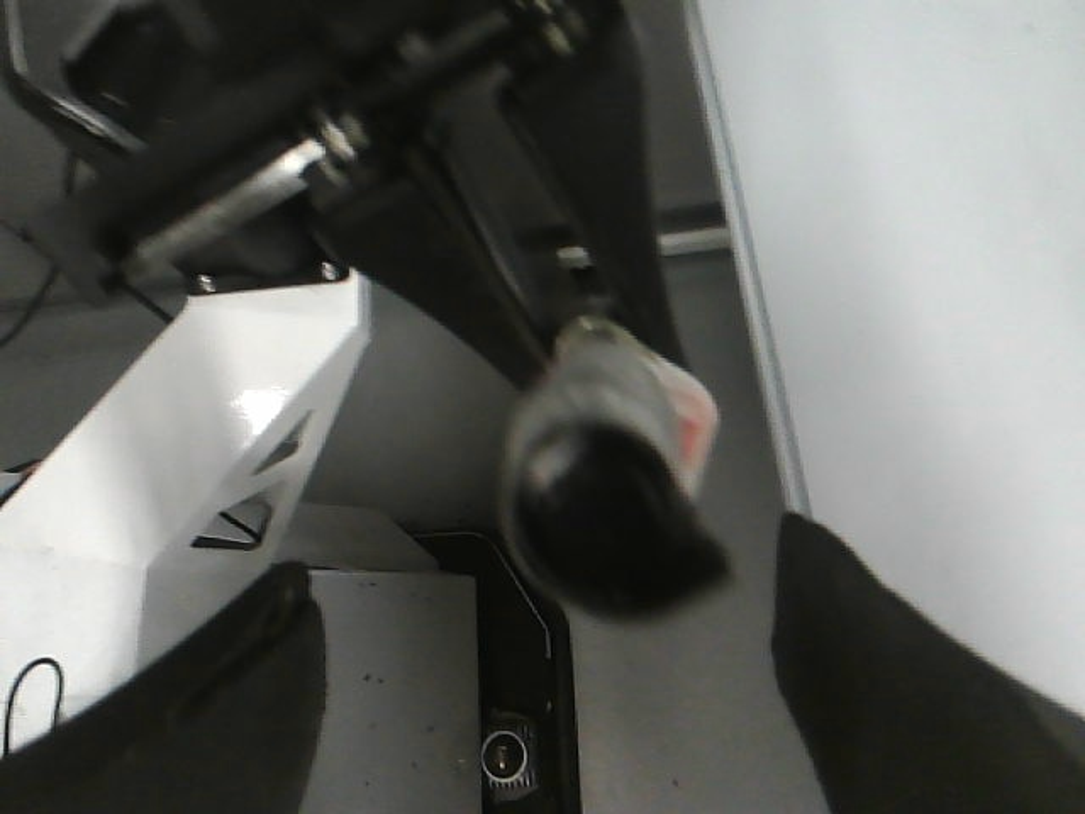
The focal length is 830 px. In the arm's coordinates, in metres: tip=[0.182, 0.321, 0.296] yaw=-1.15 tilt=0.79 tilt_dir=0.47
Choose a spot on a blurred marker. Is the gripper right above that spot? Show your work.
Blurred marker: pixel (612, 467)
Where the gripper would land: (558, 616)
Offset right in the picture ~ 0.008 m
Offset up in the picture ~ 0.012 m
Picture right, in the arm's axes = (cos(yaw), sin(yaw)) = (cos(-1.15), sin(-1.15)) = (0.408, -0.913)
Picture up, in the arm's axes = (-sin(yaw), cos(yaw)) = (0.913, 0.408)
Move = offset right * picture right + offset up * picture up = 0.008 * (0.408, -0.913) + 0.012 * (0.913, 0.408) = (0.014, -0.002) m
Target = tip + move = (0.182, 0.321) + (0.014, -0.002) = (0.196, 0.319) m
Length of the move = sqrt(0.014**2 + (-0.002)**2) = 0.014 m
Lined up (within 0.02 m)? 0.014 < 0.02, so yes
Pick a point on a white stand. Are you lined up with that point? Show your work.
White stand: pixel (204, 424)
Where the gripper would land: (558, 616)
Offset right in the picture ~ -0.225 m
Offset up in the picture ~ 0.172 m
Picture right, in the arm's axes = (cos(yaw), sin(yaw)) = (cos(-1.15), sin(-1.15)) = (0.408, -0.913)
Picture up, in the arm's axes = (-sin(yaw), cos(yaw)) = (0.913, 0.408)
Move = offset right * picture right + offset up * picture up = -0.225 * (0.408, -0.913) + 0.172 * (0.913, 0.408) = (0.065, 0.276) m
Target = tip + move = (0.182, 0.321) + (0.065, 0.276) = (0.247, 0.597) m
Length of the move = sqrt(0.065**2 + 0.276**2) = 0.284 m
Lined up (within 0.02 m)? 0.284 >= 0.02, so no
